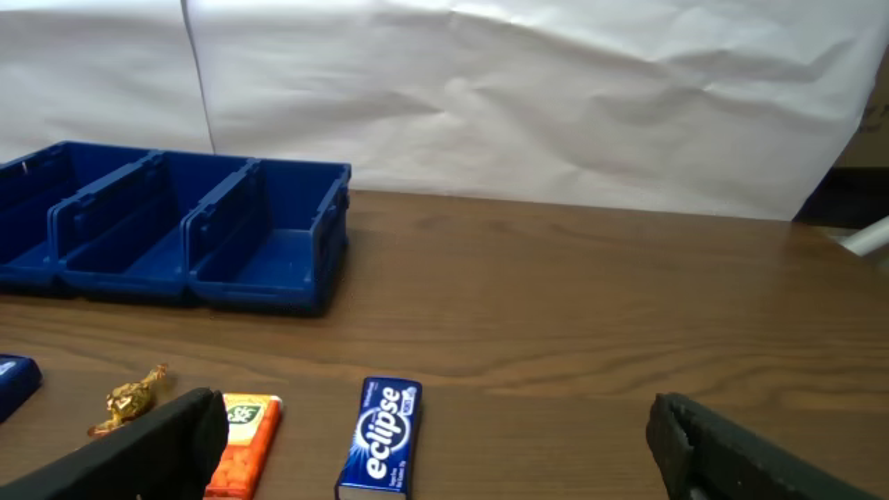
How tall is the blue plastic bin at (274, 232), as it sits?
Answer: 8.4 cm
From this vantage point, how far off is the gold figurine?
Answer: 27.4 cm
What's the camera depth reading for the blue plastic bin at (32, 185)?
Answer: 41.4 cm
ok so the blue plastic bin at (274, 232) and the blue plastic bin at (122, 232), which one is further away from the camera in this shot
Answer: the blue plastic bin at (274, 232)
